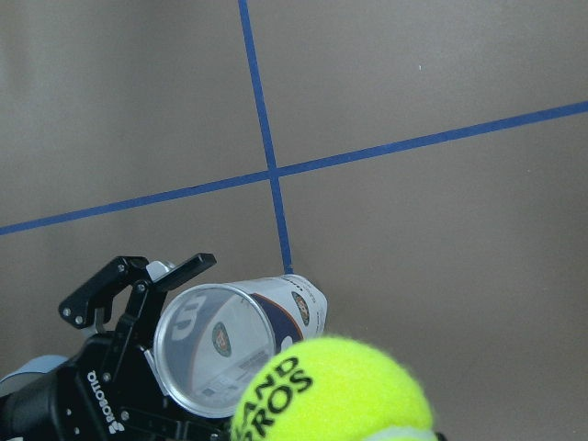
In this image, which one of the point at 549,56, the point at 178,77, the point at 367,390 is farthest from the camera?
the point at 178,77

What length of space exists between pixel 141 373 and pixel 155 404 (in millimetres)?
21

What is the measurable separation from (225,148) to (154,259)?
0.153 metres

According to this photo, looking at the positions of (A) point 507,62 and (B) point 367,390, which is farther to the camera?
(A) point 507,62

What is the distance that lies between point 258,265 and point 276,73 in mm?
213

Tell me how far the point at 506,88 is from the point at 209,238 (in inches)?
13.53

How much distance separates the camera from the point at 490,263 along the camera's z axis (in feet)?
1.348

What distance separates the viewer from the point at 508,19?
41.5 cm

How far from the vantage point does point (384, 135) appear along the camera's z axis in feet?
1.441

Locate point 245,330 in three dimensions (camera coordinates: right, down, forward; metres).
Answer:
(-0.031, 0.074, 0.284)

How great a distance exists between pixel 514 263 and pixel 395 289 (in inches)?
4.52

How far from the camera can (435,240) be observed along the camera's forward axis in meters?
0.423

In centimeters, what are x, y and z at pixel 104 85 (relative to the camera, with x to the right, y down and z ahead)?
(-22.9, -16.3, 51.8)

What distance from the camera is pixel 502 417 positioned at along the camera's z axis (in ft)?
1.319

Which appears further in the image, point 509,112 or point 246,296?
point 509,112

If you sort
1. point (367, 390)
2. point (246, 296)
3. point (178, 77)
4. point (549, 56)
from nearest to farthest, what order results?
point (367, 390) < point (246, 296) < point (549, 56) < point (178, 77)

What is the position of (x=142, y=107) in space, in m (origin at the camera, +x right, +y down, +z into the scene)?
(-0.177, -0.132, 0.504)

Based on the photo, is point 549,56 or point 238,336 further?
point 549,56

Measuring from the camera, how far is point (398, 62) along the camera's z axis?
0.438 meters

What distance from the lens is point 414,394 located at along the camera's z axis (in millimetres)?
137

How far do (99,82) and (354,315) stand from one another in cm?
40.9

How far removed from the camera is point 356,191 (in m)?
0.444

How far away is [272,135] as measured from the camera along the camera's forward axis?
46.7 centimetres
